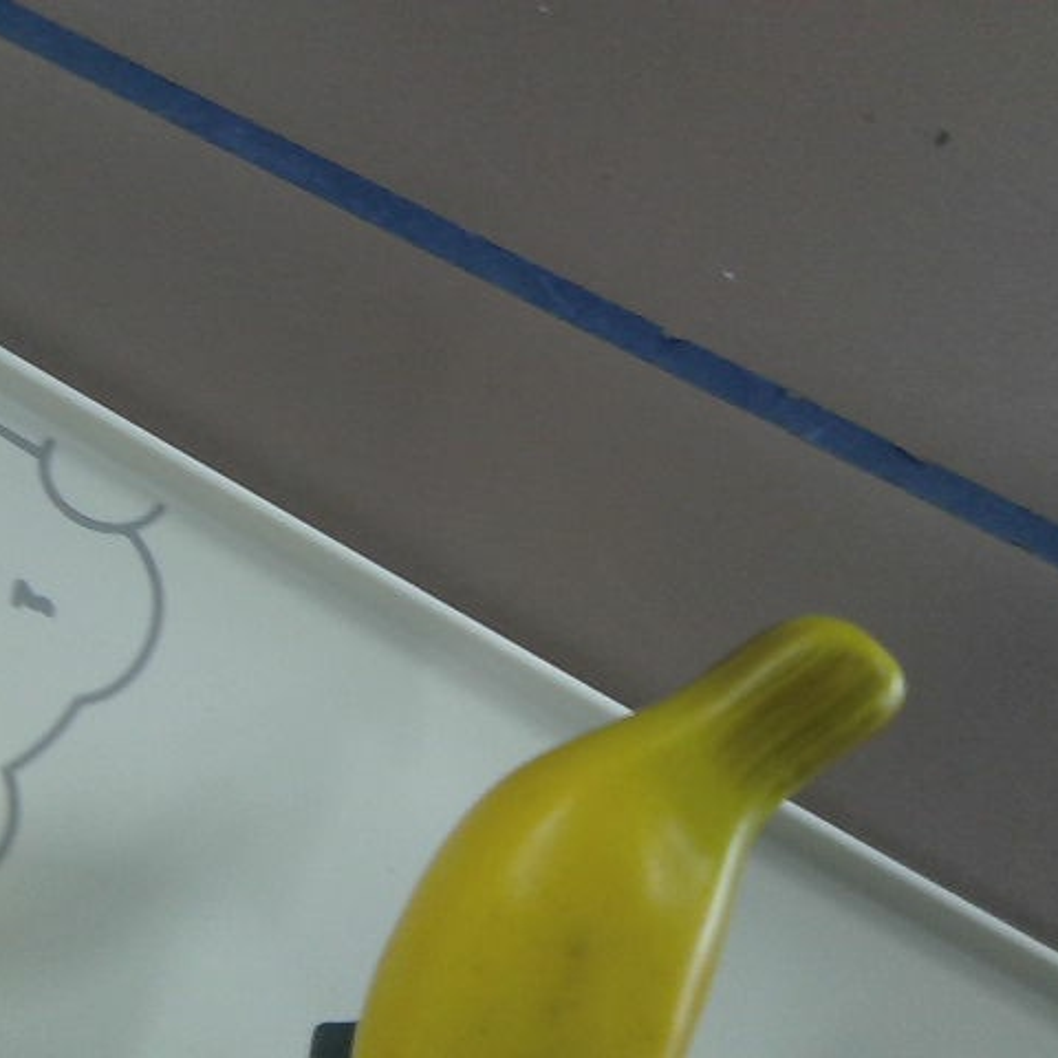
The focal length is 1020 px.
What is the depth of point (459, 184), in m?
0.255
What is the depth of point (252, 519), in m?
0.232
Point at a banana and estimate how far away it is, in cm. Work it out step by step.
Location: (560, 926)
Endpoints: (505, 780), (726, 917)
Size in the image = √((726 − 505)² + (917 − 780)²) = 260 px
Physical size ≈ 3.7 cm
Depth = focal length × physical size ÷ size in the image = 1020 × 3.7 ÷ 260 = 14.5 cm
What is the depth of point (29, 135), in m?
0.252
